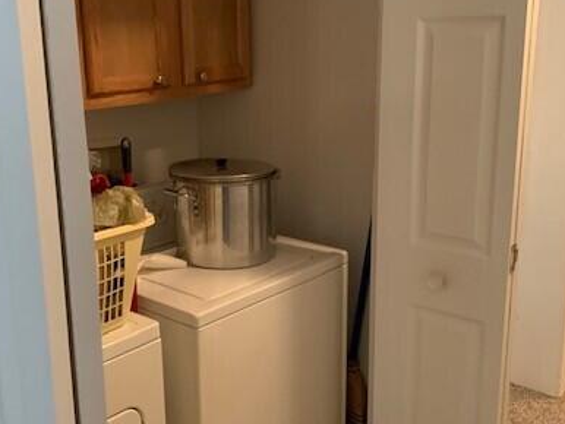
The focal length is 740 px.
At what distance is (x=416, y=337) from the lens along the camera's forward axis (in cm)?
210

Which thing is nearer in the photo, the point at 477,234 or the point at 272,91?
the point at 477,234

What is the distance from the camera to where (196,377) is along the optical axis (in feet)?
6.10

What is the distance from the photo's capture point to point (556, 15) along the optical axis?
2838 mm

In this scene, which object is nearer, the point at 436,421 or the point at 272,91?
the point at 436,421

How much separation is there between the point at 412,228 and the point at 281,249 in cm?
46

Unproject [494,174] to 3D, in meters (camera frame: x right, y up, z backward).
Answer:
(0.52, 0.09, -1.87)

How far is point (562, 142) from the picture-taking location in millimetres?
2941

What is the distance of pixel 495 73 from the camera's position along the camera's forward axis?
182 cm

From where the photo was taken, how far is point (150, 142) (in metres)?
2.51

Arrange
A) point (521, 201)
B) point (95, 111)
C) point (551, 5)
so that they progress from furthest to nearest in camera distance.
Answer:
point (551, 5) → point (95, 111) → point (521, 201)

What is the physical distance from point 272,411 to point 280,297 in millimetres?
340

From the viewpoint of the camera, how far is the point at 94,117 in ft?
7.48

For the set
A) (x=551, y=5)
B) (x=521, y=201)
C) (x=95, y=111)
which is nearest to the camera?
(x=521, y=201)

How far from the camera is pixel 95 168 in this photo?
7.50ft

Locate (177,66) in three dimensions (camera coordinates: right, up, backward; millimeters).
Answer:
(-321, 446, -2244)

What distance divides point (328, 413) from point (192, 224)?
0.76 metres

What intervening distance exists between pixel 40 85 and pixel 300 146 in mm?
1804

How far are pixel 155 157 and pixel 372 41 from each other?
0.81 meters

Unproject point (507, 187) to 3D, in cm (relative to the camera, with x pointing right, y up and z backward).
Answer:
(54, 6, -185)

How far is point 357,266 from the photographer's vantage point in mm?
2502

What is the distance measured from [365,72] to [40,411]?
172cm

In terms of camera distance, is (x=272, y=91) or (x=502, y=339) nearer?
(x=502, y=339)
